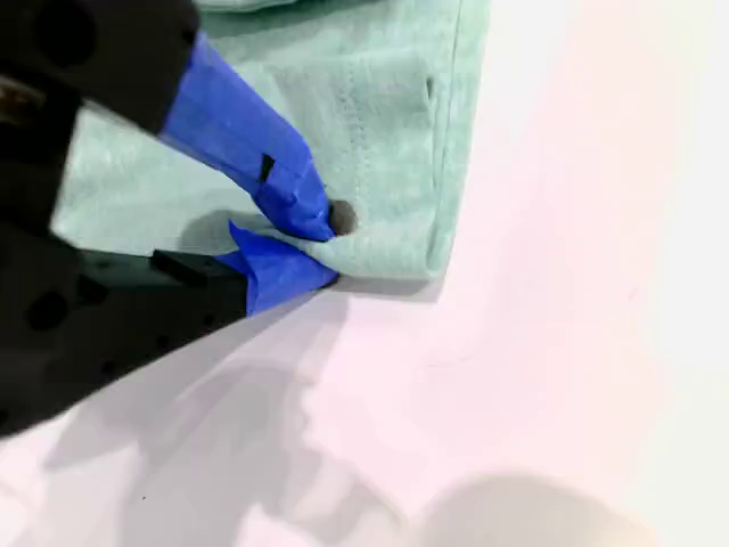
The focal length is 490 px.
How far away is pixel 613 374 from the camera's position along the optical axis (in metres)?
0.117

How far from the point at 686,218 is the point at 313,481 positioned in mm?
121

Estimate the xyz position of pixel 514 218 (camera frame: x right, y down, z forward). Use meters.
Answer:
(0.034, -0.014, 0.135)

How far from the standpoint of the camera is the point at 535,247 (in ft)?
0.430

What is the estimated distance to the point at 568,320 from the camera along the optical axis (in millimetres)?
123

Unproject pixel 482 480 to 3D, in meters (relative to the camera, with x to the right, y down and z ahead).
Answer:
(0.022, 0.058, 0.120)

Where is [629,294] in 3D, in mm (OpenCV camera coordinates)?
(58, 8, 120)

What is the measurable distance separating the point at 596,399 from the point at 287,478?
0.084 meters

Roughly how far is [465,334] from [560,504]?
0.047m

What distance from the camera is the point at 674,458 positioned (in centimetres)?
10.9

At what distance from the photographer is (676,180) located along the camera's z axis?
12.5cm

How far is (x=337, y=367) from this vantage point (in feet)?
0.462

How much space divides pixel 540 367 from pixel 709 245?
1.99 inches

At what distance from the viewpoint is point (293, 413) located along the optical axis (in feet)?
0.464

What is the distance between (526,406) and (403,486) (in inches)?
1.51

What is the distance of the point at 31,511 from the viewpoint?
162mm

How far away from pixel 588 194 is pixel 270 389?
4.25 inches

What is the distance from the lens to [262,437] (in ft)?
0.468
